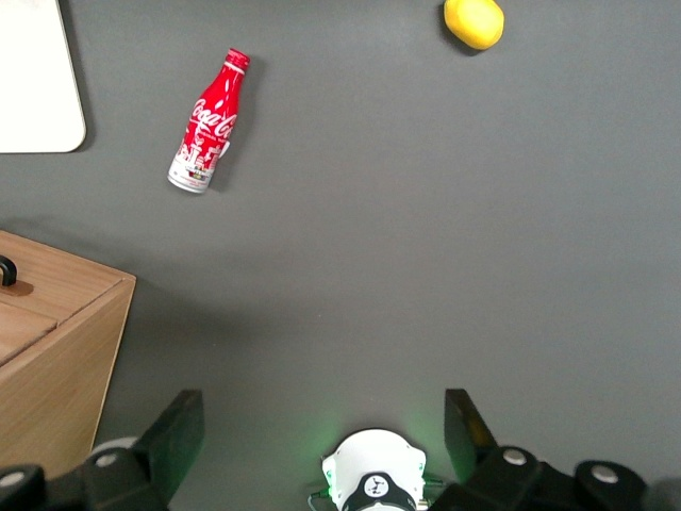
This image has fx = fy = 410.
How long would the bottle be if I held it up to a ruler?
About 7.4 inches.
